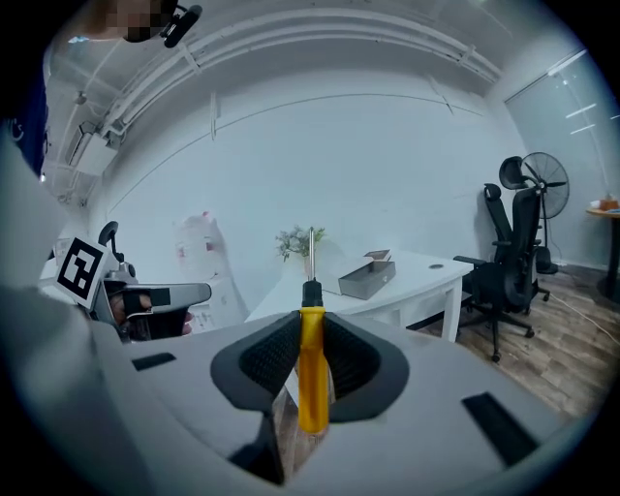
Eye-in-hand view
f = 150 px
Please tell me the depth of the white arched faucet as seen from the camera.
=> white arched faucet not visible
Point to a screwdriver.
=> x=312, y=373
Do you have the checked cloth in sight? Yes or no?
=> no
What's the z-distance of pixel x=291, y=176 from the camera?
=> 103.8 centimeters
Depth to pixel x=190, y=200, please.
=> 108.6 centimeters
